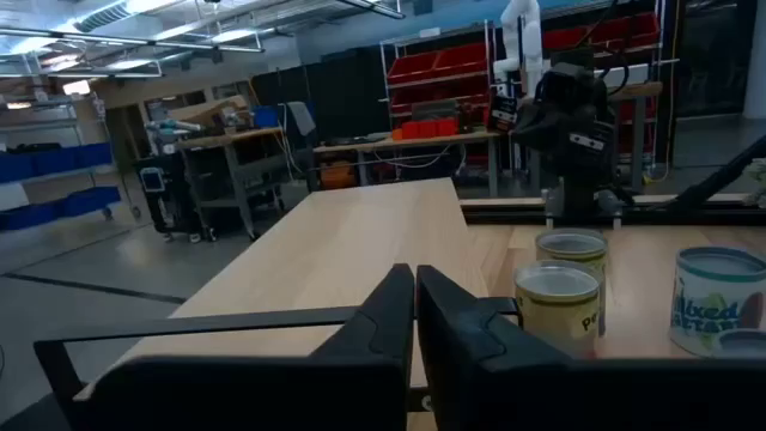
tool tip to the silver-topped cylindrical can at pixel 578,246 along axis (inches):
9.9
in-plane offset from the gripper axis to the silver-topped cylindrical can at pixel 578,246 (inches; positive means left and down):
(-7.1, 3.9)
